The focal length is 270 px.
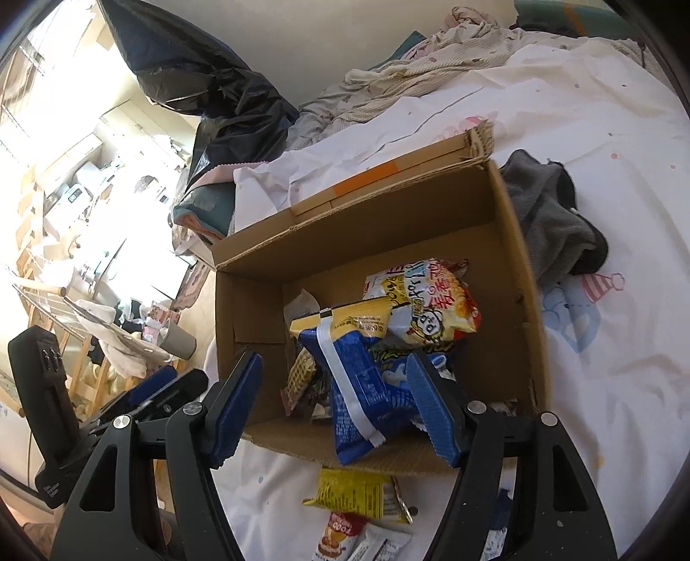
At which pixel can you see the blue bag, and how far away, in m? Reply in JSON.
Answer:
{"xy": [358, 384], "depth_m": 0.150}

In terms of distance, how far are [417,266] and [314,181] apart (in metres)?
0.41

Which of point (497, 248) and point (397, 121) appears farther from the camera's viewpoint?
point (397, 121)

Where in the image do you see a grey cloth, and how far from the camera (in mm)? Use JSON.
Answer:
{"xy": [556, 225], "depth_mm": 170}

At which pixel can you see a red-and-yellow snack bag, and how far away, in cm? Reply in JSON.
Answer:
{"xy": [427, 302], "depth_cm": 19.2}

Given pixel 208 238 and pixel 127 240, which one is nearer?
pixel 208 238

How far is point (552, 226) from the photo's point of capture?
173 mm

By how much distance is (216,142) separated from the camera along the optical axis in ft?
2.07

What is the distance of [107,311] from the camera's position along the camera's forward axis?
1.02 m

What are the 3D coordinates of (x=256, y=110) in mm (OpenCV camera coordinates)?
(-263, -595, 725)

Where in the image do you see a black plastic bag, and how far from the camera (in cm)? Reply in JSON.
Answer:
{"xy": [216, 86], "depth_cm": 71.2}

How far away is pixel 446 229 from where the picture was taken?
227mm

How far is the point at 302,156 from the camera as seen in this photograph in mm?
631

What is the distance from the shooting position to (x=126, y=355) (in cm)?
108.4

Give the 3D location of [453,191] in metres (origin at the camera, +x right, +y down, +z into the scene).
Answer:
(0.083, -0.066, 0.164)

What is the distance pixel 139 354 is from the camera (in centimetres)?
117.5

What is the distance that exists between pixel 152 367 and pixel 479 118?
5.928 feet

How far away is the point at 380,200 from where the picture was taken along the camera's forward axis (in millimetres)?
175

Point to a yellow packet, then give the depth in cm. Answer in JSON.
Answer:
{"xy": [358, 492], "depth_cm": 16.6}

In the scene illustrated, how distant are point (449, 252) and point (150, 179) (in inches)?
128.44

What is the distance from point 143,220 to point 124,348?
5.872 ft

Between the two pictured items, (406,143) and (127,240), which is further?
(127,240)
